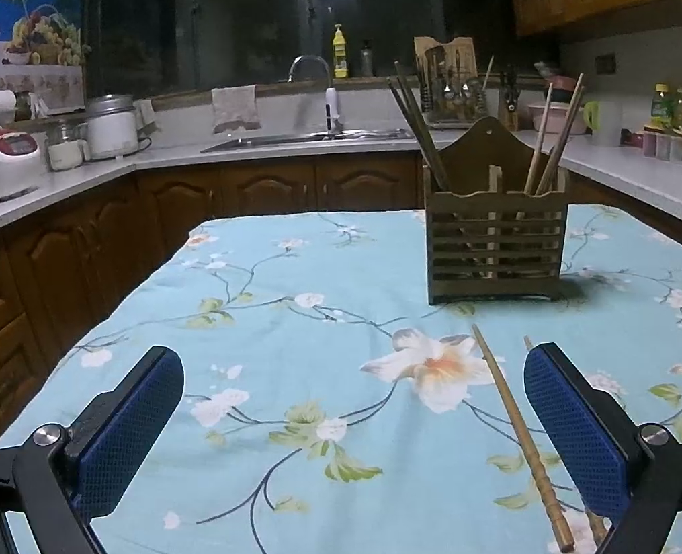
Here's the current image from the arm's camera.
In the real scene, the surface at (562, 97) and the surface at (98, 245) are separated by 196 cm, point to point.
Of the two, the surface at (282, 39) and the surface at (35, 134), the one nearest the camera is the surface at (35, 134).
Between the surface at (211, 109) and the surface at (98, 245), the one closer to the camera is the surface at (98, 245).
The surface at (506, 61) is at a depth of 179 cm.
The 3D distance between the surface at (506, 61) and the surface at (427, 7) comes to 50 cm.
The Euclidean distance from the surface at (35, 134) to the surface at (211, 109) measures 90 cm.
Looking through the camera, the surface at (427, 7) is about 175 cm away.
